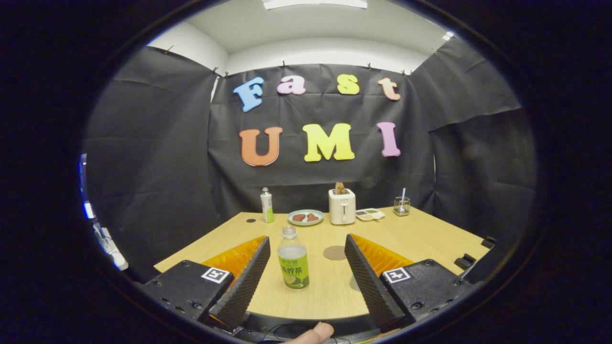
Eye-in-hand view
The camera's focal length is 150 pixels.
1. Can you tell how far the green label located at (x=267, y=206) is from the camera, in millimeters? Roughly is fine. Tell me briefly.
About 769 mm.
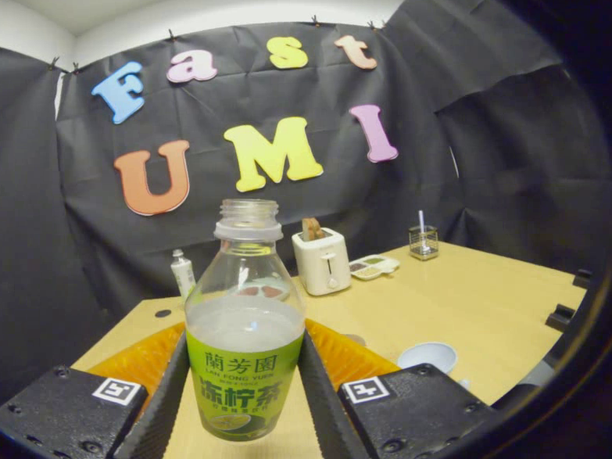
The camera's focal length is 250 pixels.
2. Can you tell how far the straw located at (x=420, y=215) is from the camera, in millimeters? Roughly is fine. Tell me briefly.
About 854 mm.
